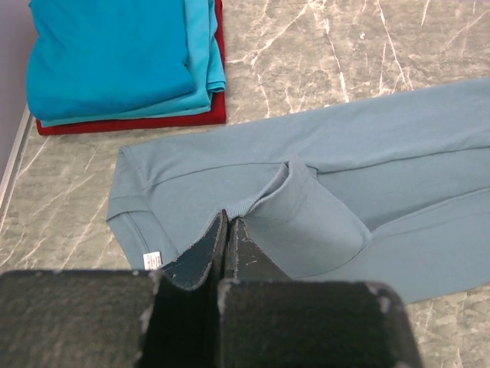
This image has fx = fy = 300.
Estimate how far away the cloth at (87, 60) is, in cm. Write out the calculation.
True size ≈ 19.4 cm
Edges: (29, 60), (186, 60)
Size in pixels = 186 − 29 = 157 px
Distance from the camera = focal length × true size / size in pixels = 300 × 19.4 / 157 = 37.1 cm
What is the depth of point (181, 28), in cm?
40.1
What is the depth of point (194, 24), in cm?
41.8
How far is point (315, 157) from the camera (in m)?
0.418
